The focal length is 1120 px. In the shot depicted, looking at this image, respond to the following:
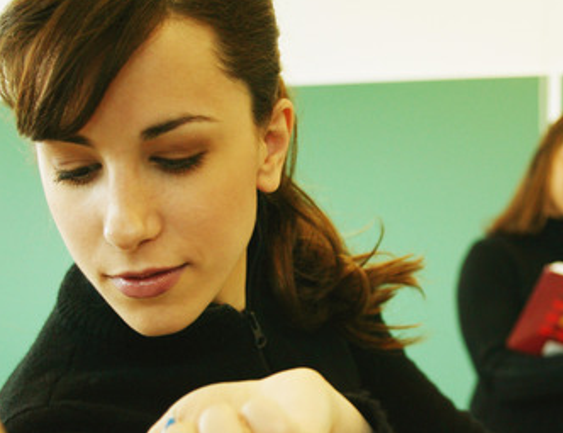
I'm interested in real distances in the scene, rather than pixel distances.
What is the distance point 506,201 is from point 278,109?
247 cm

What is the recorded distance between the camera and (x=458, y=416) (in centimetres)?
134

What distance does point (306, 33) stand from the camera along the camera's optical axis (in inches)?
153

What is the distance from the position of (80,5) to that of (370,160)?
2.75 meters

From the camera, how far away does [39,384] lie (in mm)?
1023

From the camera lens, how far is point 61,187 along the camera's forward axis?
3.48 feet

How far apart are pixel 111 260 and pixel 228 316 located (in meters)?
0.15

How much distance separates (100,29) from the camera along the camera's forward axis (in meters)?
1.02

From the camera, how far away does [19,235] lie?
12.8ft

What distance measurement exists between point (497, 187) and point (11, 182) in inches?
66.1

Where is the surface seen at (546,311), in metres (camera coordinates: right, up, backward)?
(0.66, -0.24, -2.81)

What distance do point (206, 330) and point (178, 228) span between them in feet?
0.37

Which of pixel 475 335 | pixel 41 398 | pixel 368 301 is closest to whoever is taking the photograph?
pixel 41 398

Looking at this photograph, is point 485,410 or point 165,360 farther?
point 485,410

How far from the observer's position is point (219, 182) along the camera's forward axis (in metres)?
1.07

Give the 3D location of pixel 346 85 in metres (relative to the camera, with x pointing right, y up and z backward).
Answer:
(0.22, 0.43, -3.77)

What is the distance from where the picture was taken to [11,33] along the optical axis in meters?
1.06

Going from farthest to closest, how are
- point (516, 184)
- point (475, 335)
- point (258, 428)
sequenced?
1. point (516, 184)
2. point (475, 335)
3. point (258, 428)

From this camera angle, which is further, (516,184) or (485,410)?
(516,184)

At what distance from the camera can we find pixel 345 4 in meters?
3.84

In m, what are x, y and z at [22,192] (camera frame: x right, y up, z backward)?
(-0.91, 0.08, -3.94)

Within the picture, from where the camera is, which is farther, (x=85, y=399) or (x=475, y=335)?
(x=475, y=335)

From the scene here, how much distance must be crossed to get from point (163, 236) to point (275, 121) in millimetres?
270
